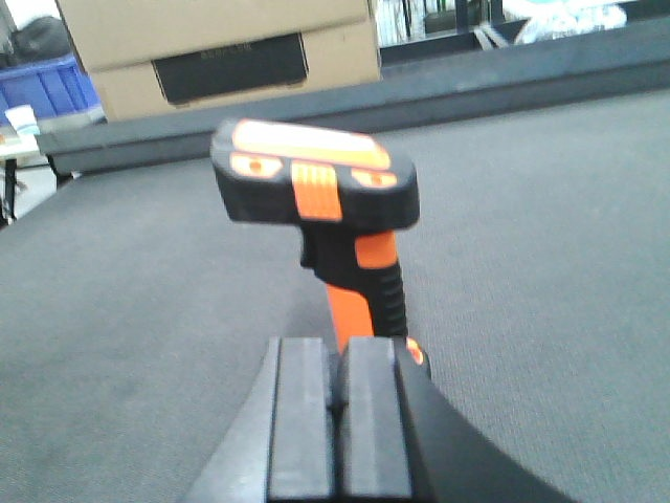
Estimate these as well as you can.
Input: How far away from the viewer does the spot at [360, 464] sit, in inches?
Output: approx. 3.1 inches
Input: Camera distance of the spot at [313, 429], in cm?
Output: approx. 8.6 centimeters
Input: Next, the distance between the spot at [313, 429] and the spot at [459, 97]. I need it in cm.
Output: approx. 78.7 centimeters
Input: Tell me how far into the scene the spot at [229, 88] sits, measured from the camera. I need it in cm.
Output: approx. 88.7 centimeters
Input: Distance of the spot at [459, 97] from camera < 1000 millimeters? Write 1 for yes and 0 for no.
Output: 1
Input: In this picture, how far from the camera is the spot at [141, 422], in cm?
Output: approx. 35.8 centimeters
